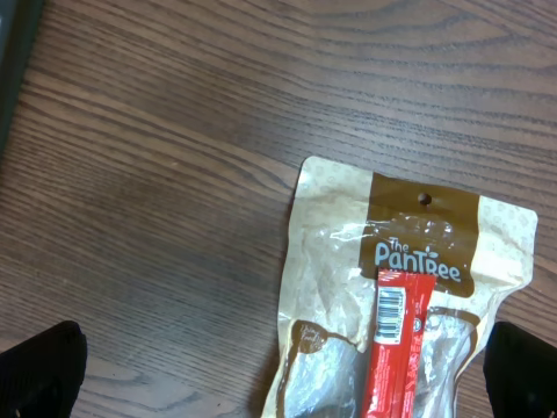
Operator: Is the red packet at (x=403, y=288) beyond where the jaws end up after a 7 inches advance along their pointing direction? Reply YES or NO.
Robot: NO
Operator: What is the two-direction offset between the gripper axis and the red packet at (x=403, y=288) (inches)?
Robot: Go 2.8 inches right and 2.4 inches down.
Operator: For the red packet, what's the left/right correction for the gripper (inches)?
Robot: Maybe 2.8 inches right.
